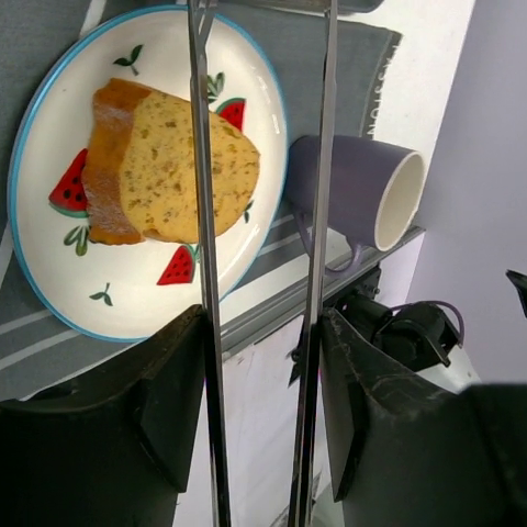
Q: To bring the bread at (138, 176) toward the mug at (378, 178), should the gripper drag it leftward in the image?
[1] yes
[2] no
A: 2
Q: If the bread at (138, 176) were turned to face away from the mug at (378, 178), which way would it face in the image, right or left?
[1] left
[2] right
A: 1
